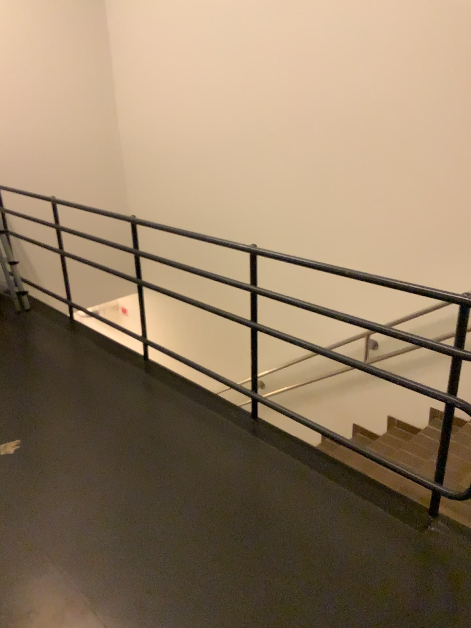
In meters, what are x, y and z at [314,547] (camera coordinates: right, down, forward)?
(0.28, 0.85, 1.86)

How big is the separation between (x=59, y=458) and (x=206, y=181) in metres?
2.54

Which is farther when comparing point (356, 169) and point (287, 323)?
point (287, 323)

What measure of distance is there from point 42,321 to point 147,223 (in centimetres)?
144

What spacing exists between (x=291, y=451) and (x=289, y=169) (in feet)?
6.46

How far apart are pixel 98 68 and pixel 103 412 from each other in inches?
128

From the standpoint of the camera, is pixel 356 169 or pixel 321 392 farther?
pixel 321 392

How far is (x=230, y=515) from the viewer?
79.2 inches

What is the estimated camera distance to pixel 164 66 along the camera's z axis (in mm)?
4160

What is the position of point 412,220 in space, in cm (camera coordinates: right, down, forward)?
(101, -49, 300)

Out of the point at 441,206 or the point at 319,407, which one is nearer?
the point at 441,206

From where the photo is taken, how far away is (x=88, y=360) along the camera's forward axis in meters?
3.26

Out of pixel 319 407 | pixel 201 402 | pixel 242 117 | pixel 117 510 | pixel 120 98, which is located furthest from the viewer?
pixel 120 98

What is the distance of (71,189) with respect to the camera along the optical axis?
466cm

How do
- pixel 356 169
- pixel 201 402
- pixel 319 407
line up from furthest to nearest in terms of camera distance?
1. pixel 319 407
2. pixel 356 169
3. pixel 201 402

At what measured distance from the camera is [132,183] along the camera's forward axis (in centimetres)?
493

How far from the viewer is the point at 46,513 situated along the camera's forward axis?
6.74ft

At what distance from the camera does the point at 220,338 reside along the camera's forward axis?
481cm

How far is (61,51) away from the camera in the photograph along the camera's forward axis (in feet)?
14.2

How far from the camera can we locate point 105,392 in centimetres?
290

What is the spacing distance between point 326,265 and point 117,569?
134cm

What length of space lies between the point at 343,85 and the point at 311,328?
159cm

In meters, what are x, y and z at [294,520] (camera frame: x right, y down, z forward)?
(0.23, 0.80, 1.98)
